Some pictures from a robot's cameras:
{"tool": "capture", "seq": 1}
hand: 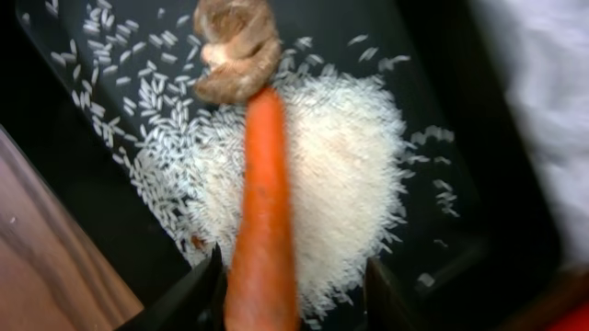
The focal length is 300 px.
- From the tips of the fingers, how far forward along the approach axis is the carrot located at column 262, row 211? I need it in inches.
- 1.3 in.
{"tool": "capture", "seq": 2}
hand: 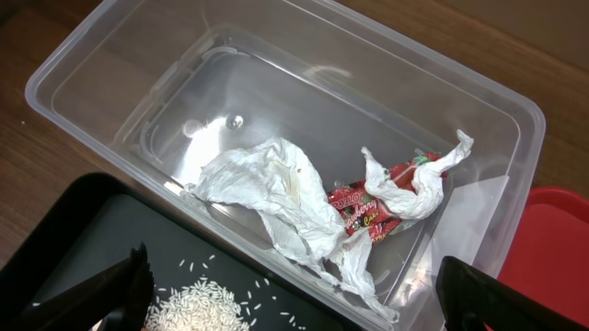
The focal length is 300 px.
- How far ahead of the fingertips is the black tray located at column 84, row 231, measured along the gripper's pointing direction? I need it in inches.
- 5.7 in.
